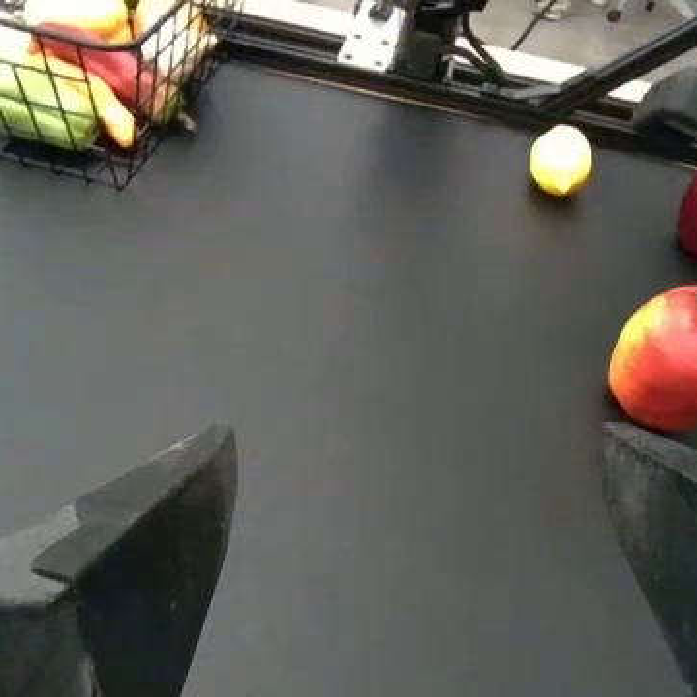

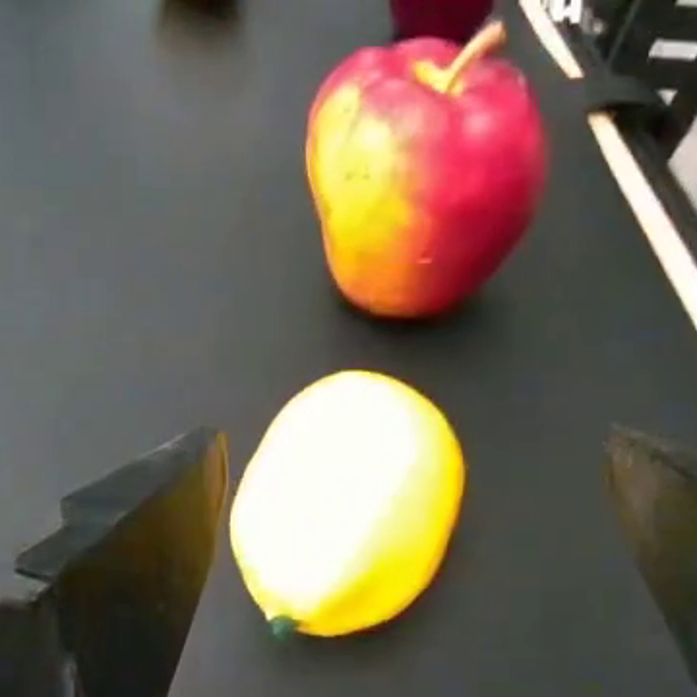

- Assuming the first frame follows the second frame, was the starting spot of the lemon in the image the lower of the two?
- yes
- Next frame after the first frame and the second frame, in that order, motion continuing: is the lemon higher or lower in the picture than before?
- lower
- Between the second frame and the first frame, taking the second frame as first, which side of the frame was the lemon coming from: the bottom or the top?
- the bottom
